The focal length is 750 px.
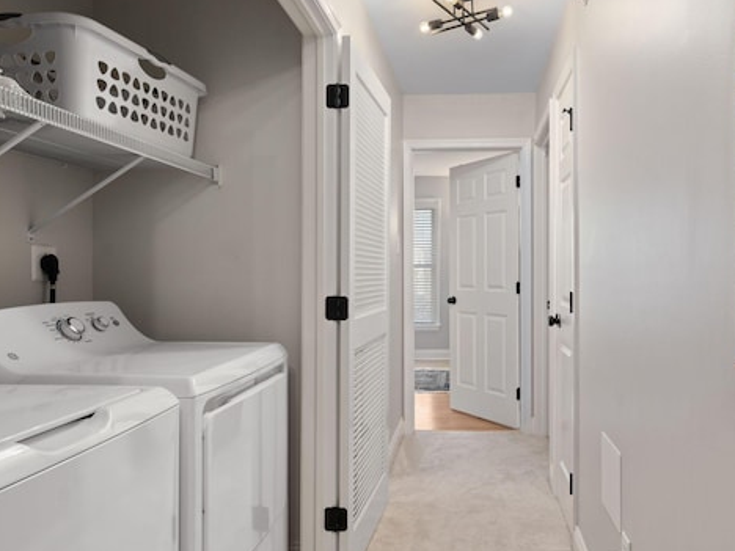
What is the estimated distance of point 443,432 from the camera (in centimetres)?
547

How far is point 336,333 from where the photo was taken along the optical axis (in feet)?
8.79

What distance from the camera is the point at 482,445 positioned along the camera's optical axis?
16.6 ft

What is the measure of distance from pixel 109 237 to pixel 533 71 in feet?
10.3

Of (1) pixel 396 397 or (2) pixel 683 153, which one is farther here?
(1) pixel 396 397

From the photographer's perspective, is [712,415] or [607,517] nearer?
[712,415]

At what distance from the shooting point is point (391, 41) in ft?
13.8

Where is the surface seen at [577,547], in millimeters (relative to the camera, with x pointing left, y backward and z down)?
(-825, -3059, 1073)

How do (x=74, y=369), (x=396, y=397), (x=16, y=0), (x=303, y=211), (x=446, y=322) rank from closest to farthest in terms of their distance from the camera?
(x=74, y=369) < (x=16, y=0) < (x=303, y=211) < (x=396, y=397) < (x=446, y=322)

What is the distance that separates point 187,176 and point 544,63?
9.06ft

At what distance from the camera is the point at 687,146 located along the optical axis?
1573 mm

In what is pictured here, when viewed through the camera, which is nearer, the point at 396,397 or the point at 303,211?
the point at 303,211

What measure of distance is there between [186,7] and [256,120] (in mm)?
504

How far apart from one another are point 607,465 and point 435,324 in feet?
23.1

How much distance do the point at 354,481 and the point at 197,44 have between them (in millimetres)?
1733

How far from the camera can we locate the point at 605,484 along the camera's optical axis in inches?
98.3

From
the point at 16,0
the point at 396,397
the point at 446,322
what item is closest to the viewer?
the point at 16,0

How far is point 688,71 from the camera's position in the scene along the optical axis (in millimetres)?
1545

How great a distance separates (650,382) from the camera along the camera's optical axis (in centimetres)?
192

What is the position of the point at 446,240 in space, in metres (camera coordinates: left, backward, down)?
(-0.99, -9.51, -0.44)

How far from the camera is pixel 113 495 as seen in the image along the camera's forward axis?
1.32 m

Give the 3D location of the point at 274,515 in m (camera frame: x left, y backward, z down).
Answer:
(0.29, -2.35, 0.75)

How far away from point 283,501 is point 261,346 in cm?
52
